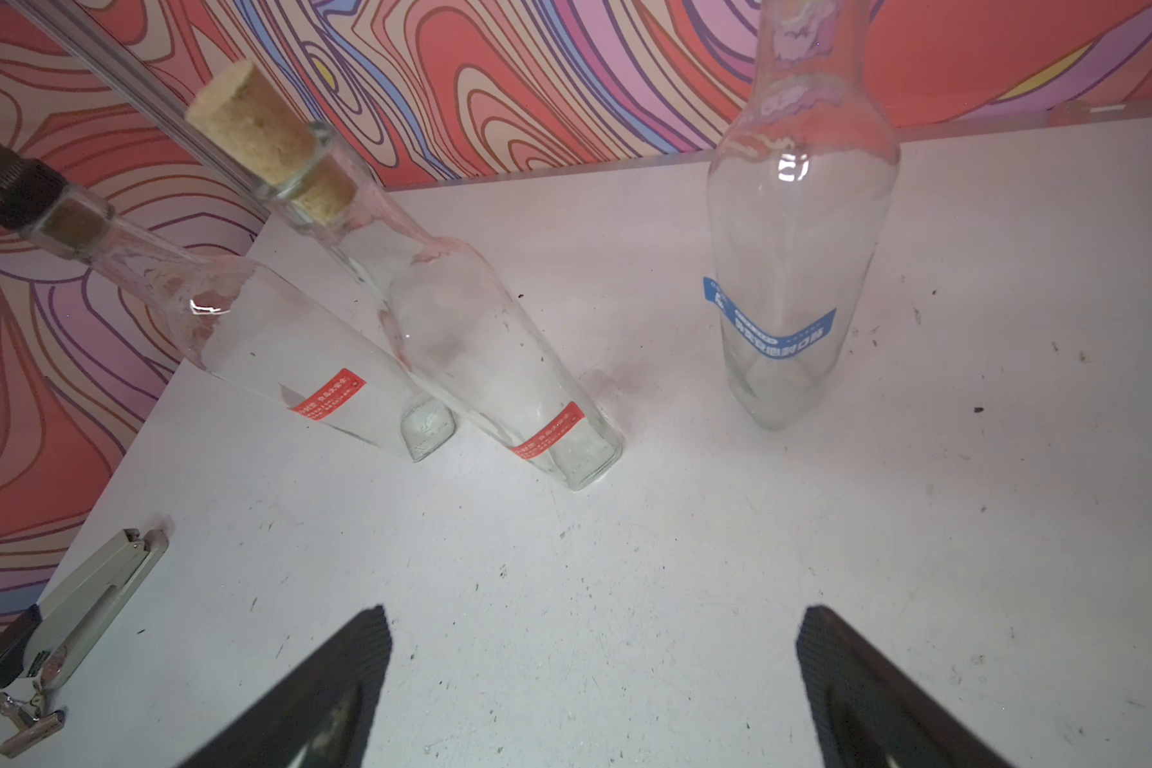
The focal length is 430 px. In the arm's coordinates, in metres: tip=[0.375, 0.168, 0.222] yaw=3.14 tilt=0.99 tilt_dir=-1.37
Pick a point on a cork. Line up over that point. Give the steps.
Cork: at (238, 111)
Going straight down, the gripper lands at: (695, 638)
Gap right in the picture: about -0.074 m
Gap up in the picture: about 0.106 m
Picture right, in the arm's axes = (cos(yaw), sin(yaw)) = (cos(3.14), sin(3.14)) = (-1.000, 0.002)
Picture up, in the arm's axes = (-sin(yaw), cos(yaw)) = (-0.002, -1.000)
Move = gap right * picture right + gap up * picture up = -0.074 * (-1.000, 0.002) + 0.106 * (-0.002, -1.000) = (0.074, -0.106) m
Goal = tip + move = (0.375, 0.168) + (0.074, -0.106) = (0.449, 0.062) m
Length of the move = sqrt(0.074^2 + (-0.106)^2) = 0.129 m
Already lined up (within 0.02 m)? 0.129 >= 0.02, so no
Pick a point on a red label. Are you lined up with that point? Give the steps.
Red label: at (542, 441)
Going straight down, the gripper lands at: (695, 638)
Gap right in the picture: about -0.069 m
Gap up in the picture: about 0.094 m
Picture right, in the arm's axes = (cos(yaw), sin(yaw)) = (cos(3.14), sin(3.14)) = (-1.000, 0.002)
Picture up, in the arm's axes = (-sin(yaw), cos(yaw)) = (-0.002, -1.000)
Move = gap right * picture right + gap up * picture up = -0.069 * (-1.000, 0.002) + 0.094 * (-0.002, -1.000) = (0.069, -0.094) m
Goal = tip + move = (0.375, 0.168) + (0.069, -0.094) = (0.444, 0.074) m
Length of the move = sqrt(0.069^2 + (-0.094)^2) = 0.117 m
Lined up (within 0.02 m)? 0.117 >= 0.02, so no
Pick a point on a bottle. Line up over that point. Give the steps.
Bottle: at (808, 151)
Going straight down, the gripper lands at: (695, 638)
Gap right in the picture: about 0.071 m
Gap up in the picture: about 0.133 m
Picture right, in the arm's axes = (cos(yaw), sin(yaw)) = (cos(3.14), sin(3.14)) = (-1.000, 0.002)
Picture up, in the arm's axes = (-sin(yaw), cos(yaw)) = (-0.002, -1.000)
Move = gap right * picture right + gap up * picture up = 0.071 * (-1.000, 0.002) + 0.133 * (-0.002, -1.000) = (-0.071, -0.133) m
Goal = tip + move = (0.375, 0.168) + (-0.071, -0.133) = (0.304, 0.035) m
Length of the move = sqrt((-0.071)^2 + (-0.133)^2) = 0.151 m
Already lined up (within 0.02 m)? 0.151 >= 0.02, so no
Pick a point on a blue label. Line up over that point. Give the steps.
Blue label: at (774, 347)
Going straight down, the gripper lands at: (695, 638)
Gap right in the picture: about 0.061 m
Gap up in the picture: about 0.116 m
Picture right, in the arm's axes = (cos(yaw), sin(yaw)) = (cos(3.14), sin(3.14)) = (-1.000, 0.002)
Picture up, in the arm's axes = (-sin(yaw), cos(yaw)) = (-0.002, -1.000)
Move = gap right * picture right + gap up * picture up = 0.061 * (-1.000, 0.002) + 0.116 * (-0.002, -1.000) = (-0.061, -0.116) m
Goal = tip + move = (0.375, 0.168) + (-0.061, -0.116) = (0.314, 0.052) m
Length of the move = sqrt((-0.061)^2 + (-0.116)^2) = 0.131 m
Already lined up (within 0.02 m)? 0.131 >= 0.02, so no
